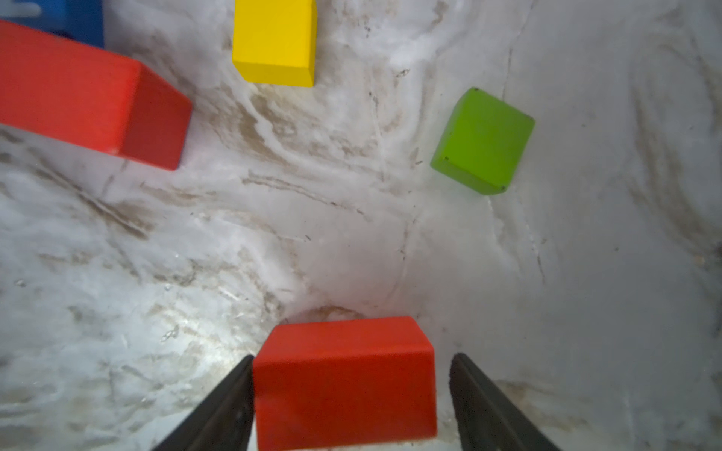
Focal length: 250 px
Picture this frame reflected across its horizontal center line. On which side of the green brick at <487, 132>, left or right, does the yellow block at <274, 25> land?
left
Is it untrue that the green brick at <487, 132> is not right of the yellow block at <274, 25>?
yes
